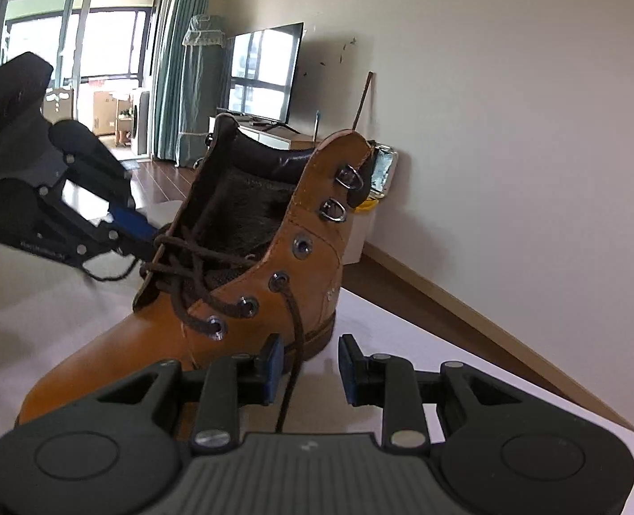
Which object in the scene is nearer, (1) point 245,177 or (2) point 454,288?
(1) point 245,177

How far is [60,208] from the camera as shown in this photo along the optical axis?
0.177m

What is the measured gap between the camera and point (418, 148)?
1.576m

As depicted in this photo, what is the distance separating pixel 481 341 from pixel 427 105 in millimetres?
1181

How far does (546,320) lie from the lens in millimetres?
1188

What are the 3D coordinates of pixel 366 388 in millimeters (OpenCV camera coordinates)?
(15, 40, 95)

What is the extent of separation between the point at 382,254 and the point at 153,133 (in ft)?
9.107

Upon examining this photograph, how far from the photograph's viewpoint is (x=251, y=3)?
245.2 centimetres

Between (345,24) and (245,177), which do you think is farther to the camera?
(345,24)

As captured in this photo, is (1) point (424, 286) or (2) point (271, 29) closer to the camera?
(1) point (424, 286)

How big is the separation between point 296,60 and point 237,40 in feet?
3.541

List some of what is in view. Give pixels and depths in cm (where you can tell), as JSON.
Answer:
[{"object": "TV", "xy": [264, 74], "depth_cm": 224.2}, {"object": "boot", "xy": [131, 356]}]

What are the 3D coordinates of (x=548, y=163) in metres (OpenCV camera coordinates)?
(0.939, -0.381, 1.069)

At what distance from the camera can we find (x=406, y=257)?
1.760 m

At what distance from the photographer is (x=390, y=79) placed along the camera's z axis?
5.249ft

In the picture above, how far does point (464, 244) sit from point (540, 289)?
1.410 feet

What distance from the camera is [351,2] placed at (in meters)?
1.647

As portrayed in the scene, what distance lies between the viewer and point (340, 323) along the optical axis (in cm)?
33.0
